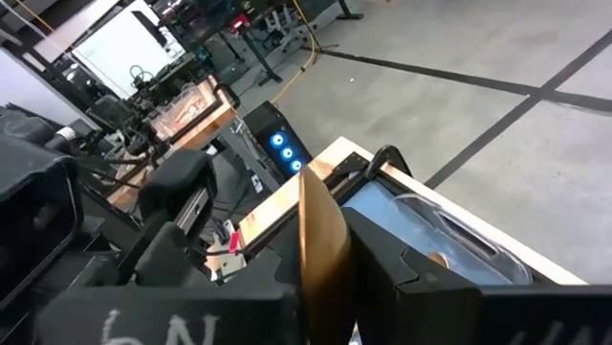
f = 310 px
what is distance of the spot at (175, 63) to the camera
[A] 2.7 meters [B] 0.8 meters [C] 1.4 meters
[A] 2.7 meters
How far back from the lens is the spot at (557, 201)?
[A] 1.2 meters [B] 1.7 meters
[A] 1.2 meters
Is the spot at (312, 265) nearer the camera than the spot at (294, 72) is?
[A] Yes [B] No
[A] Yes
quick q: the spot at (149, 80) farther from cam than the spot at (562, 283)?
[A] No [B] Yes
[B] Yes
